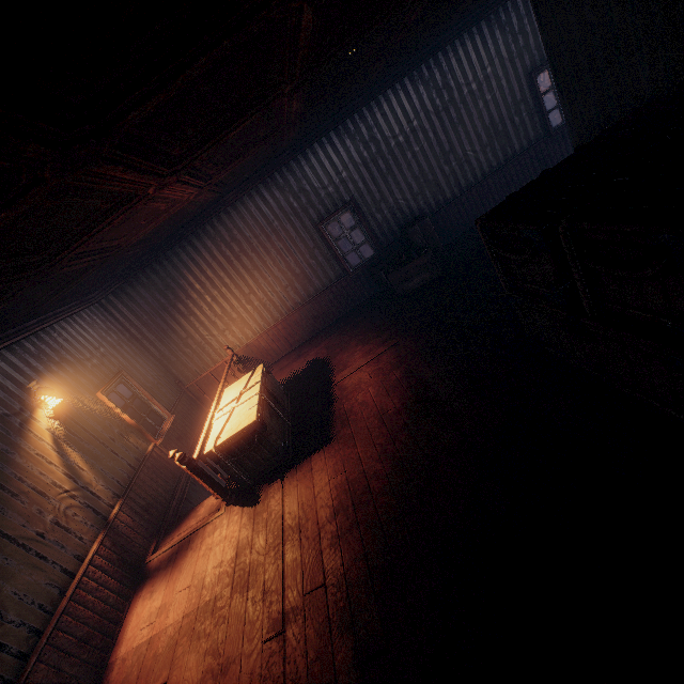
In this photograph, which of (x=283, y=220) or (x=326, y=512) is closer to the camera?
(x=326, y=512)

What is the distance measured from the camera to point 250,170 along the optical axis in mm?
6863

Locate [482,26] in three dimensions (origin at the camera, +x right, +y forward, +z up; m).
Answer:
(3.08, 7.49, 6.91)

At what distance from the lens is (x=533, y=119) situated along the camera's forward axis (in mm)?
8328

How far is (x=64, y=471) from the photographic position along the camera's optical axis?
514 cm

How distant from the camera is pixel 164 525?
6023mm

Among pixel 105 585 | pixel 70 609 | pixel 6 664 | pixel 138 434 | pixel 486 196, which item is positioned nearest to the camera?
pixel 6 664

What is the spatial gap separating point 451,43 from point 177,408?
34.4ft

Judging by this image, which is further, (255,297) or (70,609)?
(255,297)

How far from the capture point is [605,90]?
13.3ft

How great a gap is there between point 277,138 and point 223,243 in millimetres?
3186

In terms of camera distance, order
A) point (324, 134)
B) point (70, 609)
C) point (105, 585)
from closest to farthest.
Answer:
point (70, 609) → point (105, 585) → point (324, 134)

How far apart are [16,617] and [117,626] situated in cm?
121

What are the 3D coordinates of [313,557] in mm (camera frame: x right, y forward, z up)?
(-306, 3691, -2324)

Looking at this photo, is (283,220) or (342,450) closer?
(342,450)

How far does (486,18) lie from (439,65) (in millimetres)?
1331

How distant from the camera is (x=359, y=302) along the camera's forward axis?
922 centimetres

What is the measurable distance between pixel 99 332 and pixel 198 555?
5465mm

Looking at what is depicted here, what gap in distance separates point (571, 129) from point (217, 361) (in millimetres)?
8640

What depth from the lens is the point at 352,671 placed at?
8.73 feet

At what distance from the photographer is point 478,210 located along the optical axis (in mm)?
8844

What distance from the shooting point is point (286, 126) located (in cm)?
540

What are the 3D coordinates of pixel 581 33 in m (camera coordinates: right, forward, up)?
(2.75, 3.92, 3.53)
